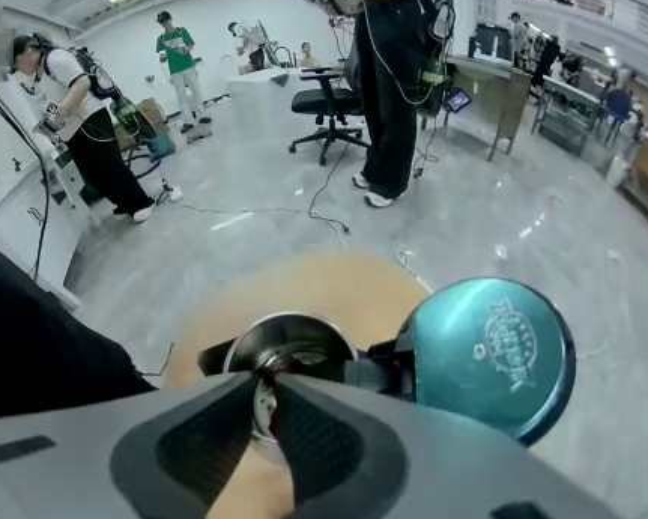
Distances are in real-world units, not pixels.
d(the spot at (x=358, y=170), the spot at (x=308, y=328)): 1611 millimeters
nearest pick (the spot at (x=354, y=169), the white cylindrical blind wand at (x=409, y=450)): not in the image
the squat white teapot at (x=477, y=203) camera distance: not in this picture
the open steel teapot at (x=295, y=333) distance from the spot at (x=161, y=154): 3046 millimeters
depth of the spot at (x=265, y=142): 2034 millimeters
